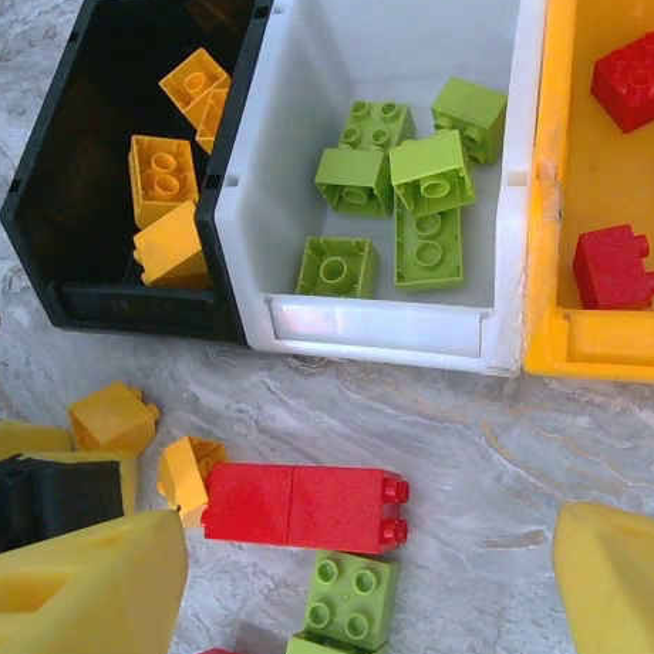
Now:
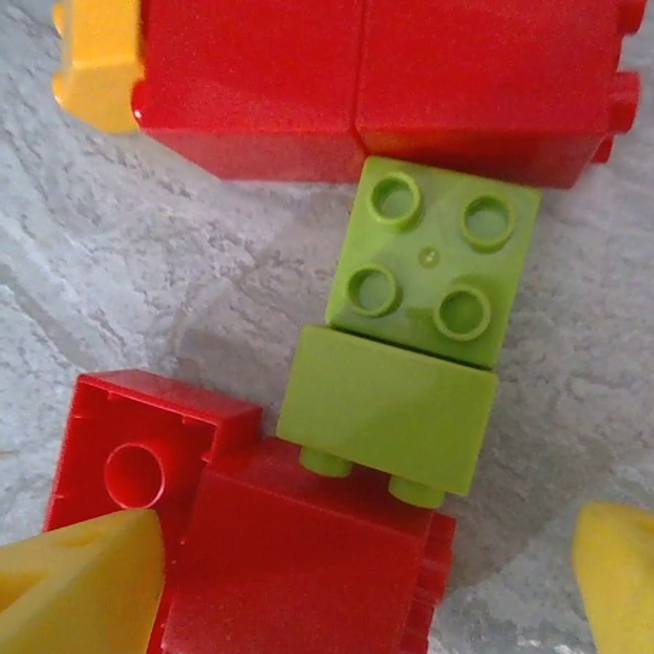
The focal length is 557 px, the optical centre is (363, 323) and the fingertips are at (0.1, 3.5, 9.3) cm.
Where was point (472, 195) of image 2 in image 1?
[359, 570]
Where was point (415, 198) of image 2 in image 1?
[336, 572]
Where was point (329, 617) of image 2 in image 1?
out of view
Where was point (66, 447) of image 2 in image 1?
out of view
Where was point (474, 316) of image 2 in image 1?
[361, 628]
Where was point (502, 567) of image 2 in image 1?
out of view
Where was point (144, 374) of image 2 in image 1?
[219, 651]
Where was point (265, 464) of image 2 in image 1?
out of view
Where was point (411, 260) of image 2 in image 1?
[338, 597]
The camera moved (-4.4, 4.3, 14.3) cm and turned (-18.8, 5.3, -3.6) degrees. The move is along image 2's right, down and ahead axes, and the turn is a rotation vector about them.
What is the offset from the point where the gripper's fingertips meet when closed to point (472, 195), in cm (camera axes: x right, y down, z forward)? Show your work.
Same point in image 1: (359, 570)
Lens distortion: small
Corrected for the turn = (359, 570) rotated by (18.8, -5.3, 3.6) degrees = (300, 371)
Disparity in y = 371 − 195 = 176 px
Pixels from centre = 371 − 323 = 48 px
Depth = (focal length × move down − pixels from centre × move ahead) ÷ disparity = (557 × 4.3 − 48 × 14.3) ÷ 176 = (2395.1 − 686.4) ÷ 176 = 1708.7 ÷ 176 = 9.7 cm
Right of the camera = (x − centre x) × depth ÷ focal length = (472 − 363) × 9.7 ÷ 557 = 1.9 cm
Down from the camera = (y − centre y) × depth ÷ focal length = (195 − 323) × 9.7 ÷ 557 = -2.2 cm
From the fingertips = (right, down, depth) − fingertips = (1.9, -2.2, 9.7) − (0.1, 3.5, 9.3) = (1.8, -5.7, 0.4) cm
Between the fingers? no
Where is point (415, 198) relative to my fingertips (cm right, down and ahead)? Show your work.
Same point in image 1: (336, 572)
Lens distortion: small
Corrected for the turn = (336, 572) rotated by (18.8, -5.3, 3.6) degrees = (279, 372)
Disparity in y = 372 − 198 = 174 px
Pixels from centre = 372 − 323 = 49 px
Depth = (focal length × move down − pixels from centre × move ahead) ÷ disparity = (557 × 4.3 − 49 × 14.3) ÷ 174 = (2395.1 − 700.7) ÷ 174 = 1694.4 ÷ 174 = 9.7 cm
Right of the camera = (x − centre x) × depth ÷ focal length = (415 − 363) × 9.7 ÷ 557 = 0.9 cm
Down from the camera = (y − centre y) × depth ÷ focal length = (198 − 323) × 9.7 ÷ 557 = -2.2 cm
From the fingertips = (right, down, depth) − fingertips = (0.9, -2.2, 9.7) − (0.1, 3.5, 9.3) = (0.8, -5.7, 0.4) cm
Between the fingers? no
